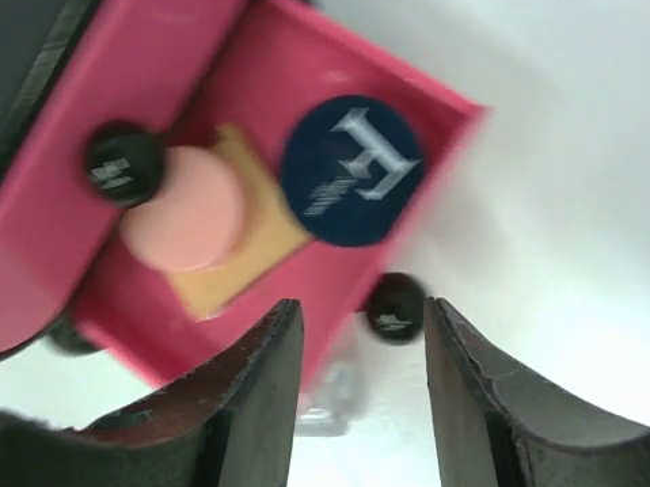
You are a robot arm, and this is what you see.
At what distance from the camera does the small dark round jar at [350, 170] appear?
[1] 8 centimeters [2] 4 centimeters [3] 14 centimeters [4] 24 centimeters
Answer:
4
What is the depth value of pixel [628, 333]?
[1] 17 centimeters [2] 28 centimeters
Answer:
2
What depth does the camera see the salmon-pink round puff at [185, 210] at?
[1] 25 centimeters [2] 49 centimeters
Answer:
1
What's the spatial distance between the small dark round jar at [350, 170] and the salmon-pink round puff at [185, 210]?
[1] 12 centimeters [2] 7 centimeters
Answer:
2
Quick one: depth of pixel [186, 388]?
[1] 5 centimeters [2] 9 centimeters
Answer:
2
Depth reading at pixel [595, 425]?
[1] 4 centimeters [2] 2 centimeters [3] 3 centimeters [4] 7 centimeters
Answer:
4
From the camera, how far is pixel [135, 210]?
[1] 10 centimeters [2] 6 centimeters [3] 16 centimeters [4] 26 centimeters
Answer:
4
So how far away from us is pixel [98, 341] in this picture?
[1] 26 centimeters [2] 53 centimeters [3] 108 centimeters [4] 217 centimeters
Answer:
1
